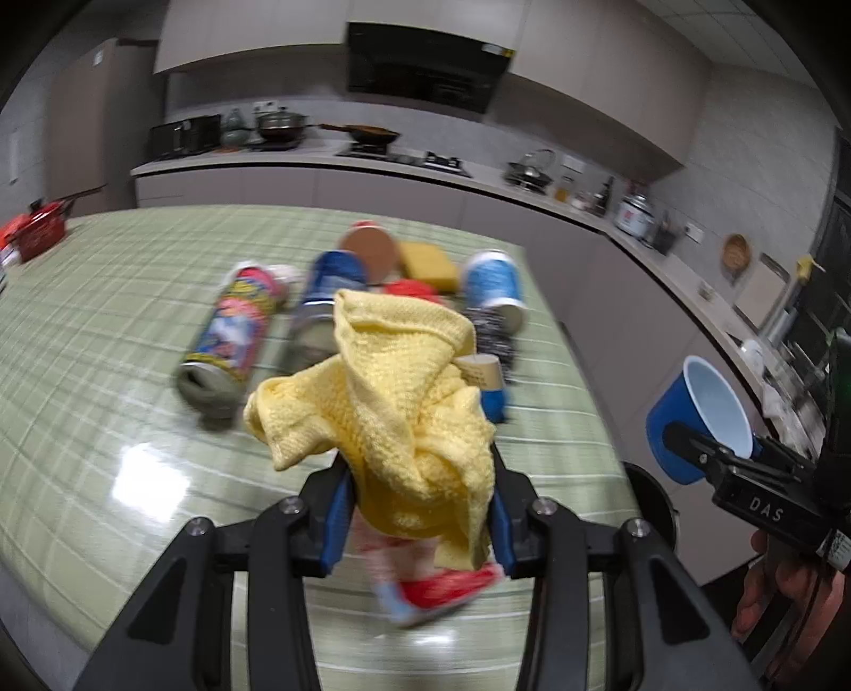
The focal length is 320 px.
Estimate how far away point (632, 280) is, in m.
1.321
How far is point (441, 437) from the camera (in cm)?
8.2
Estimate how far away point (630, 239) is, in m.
1.457
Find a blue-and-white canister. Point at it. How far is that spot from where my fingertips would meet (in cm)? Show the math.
Where the fingertips would meet: pixel (415, 445), depth ≈ 13.1 cm
Blue-and-white canister: pixel (489, 279), depth ≈ 30.1 cm
Ahead = object depth - fingertip depth = 30.1 - 13.1 = 17.0 cm
Right of the fingertips ≈ 7.1 cm
Down from the fingertips ≈ -11.4 cm
Distance = √(ahead² + right² + down²) = √(17.0² + 7.1² + (-11.4)²) = 21.7 cm
